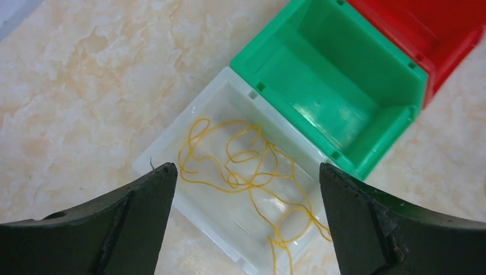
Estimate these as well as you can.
Question: Would turning the camera right swing it away from or toward the teal tray at [326, 69]?
1) toward 2) away from
Answer: 1)

Question: After a left-right mirror of this image, would the part of the teal tray at [326, 69] sit in the left or right half?
1) left 2) right
Answer: 1)

